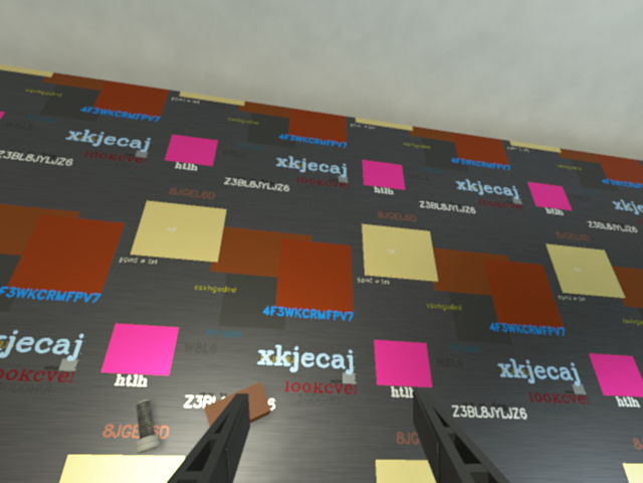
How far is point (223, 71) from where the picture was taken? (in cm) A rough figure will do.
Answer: ~62 cm.
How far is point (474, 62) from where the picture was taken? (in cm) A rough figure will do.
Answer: ~61 cm.
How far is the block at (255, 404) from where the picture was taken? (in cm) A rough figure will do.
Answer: ~32 cm.
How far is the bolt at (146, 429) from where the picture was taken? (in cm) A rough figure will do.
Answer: ~31 cm.
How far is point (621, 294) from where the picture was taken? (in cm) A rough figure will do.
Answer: ~49 cm.
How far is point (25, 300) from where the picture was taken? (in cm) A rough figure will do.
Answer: ~36 cm.
